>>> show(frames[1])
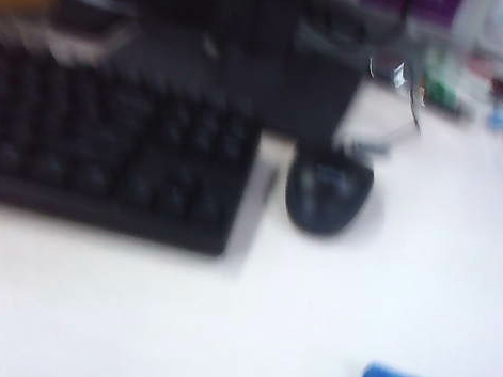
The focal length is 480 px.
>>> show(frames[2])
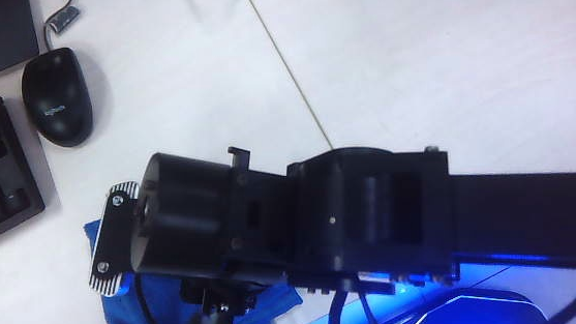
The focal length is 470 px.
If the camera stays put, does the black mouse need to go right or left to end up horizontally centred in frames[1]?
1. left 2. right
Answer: 1
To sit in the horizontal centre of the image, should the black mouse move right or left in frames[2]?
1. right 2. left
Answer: 1
